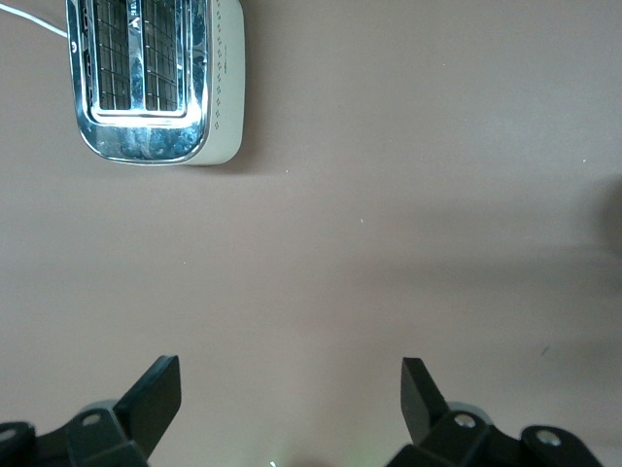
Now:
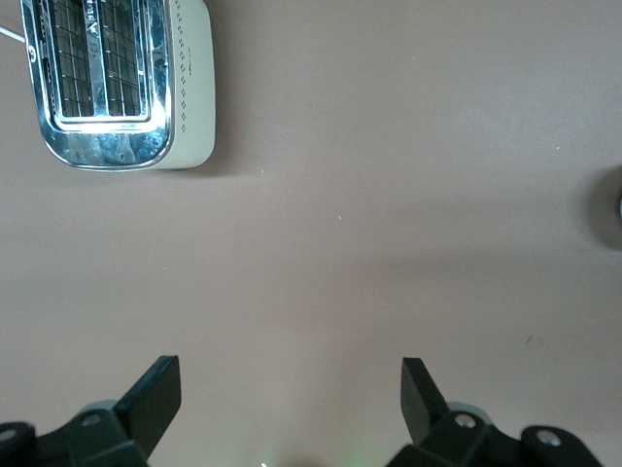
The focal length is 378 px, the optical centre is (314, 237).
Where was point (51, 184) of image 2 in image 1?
[76, 174]
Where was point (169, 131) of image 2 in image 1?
[204, 128]
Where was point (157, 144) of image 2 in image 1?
[192, 140]
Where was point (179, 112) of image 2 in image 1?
[214, 109]
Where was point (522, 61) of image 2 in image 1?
[552, 73]
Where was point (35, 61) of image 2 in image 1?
[76, 53]
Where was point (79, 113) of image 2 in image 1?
[114, 106]
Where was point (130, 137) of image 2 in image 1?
[165, 132]
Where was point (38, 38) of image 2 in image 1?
[80, 30]
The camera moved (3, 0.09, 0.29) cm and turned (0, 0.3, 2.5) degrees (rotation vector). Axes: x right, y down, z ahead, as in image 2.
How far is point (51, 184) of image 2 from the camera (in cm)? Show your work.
Match in image 1: (76, 174)
Lens distortion: small
With the camera's turn undone = (76, 174) rotated by (0, -0.3, -2.5) degrees = (71, 184)
Parallax in x = 71 - 51 = 20 px
Pixels from centre = 71 - 314 = -243 px
Depth = (focal length · move right - pixels from centre · move ahead) / parallax = (378 · 3 - (-243) · 0.29) / 20 = (1134 - (-70.47)) / 20 = 1204.47 / 20 = 60.2 cm
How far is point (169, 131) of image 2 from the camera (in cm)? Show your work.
Match in image 1: (204, 128)
Lens distortion: small
With the camera's turn undone = (204, 128) rotated by (0, -0.3, -2.5) degrees = (197, 133)
Parallax in x = 197 - 169 = 28 px
Pixels from centre = 197 - 314 = -117 px
Depth = (focal length · move right - pixels from centre · move ahead) / parallax = (378 · 3 - (-117) · 0.29) / 28 = (1134 - (-33.93)) / 28 = 1167.93 / 28 = 41.7 cm
